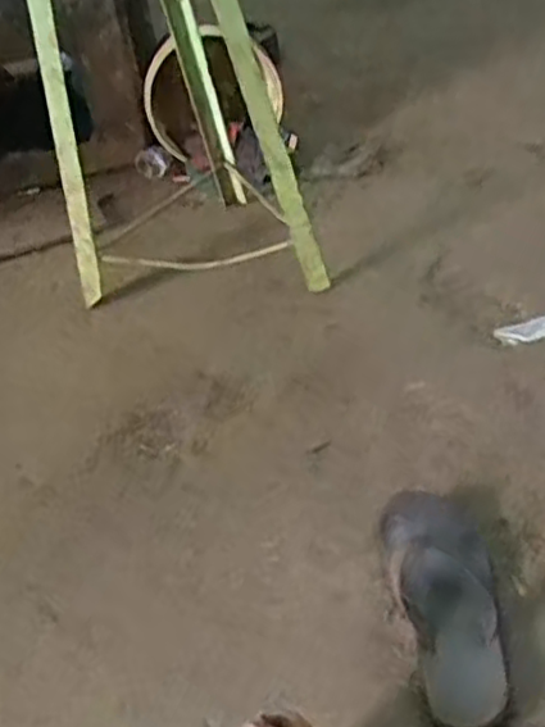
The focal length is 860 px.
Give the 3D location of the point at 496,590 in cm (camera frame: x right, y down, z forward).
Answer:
(23.4, 23.6, 89.4)

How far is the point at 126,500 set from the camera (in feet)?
3.756

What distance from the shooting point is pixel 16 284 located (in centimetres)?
170.7

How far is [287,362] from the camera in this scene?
51.73 inches

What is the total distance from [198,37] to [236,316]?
0.554 m

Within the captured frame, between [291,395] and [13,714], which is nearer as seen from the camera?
[13,714]

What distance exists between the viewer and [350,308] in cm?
137.2

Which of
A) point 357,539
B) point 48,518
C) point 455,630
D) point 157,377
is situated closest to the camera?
point 455,630

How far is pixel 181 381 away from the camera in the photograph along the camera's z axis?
1.331 meters

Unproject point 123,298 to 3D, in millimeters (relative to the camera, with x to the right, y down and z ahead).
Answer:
(-266, -118, 1544)

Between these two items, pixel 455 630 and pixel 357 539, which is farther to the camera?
pixel 357 539

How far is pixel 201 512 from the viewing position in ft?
3.636

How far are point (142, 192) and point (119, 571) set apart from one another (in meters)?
1.067

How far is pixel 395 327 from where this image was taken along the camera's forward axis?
128.1 cm

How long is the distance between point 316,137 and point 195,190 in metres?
0.388

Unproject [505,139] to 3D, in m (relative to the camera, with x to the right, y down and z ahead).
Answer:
(0.475, -0.457, 1.717)

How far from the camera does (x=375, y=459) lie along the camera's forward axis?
112.8cm

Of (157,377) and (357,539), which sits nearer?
(357,539)

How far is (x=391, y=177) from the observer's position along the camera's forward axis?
1619mm

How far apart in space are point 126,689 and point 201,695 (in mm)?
87

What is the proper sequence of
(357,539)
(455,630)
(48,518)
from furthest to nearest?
(48,518), (357,539), (455,630)

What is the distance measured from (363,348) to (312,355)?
8.2cm

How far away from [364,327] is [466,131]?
2.154 ft
